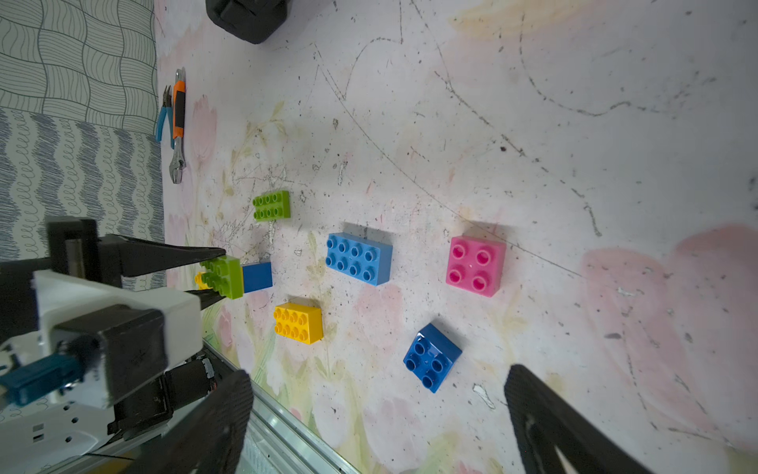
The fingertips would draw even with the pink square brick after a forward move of 3 inches.
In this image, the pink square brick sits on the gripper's right.
